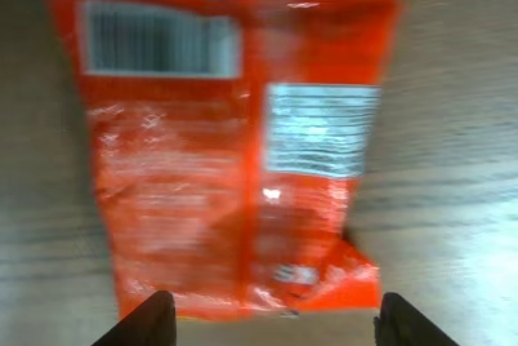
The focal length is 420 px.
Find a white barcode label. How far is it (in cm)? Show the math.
Pixel: (144, 39)
Edges: (85, 36), (239, 40)
Size in pixels = √((239 − 85)² + (40 − 36)²) = 154 px
Real size ≈ 5.2 cm
Distance = focal length × real size ÷ size in pixels = 420 × 5.2 ÷ 154 = 14.2 cm
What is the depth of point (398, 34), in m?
0.15
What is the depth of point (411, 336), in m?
0.07
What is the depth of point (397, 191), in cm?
17.7
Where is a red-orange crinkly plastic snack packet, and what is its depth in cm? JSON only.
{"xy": [228, 71], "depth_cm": 13.9}
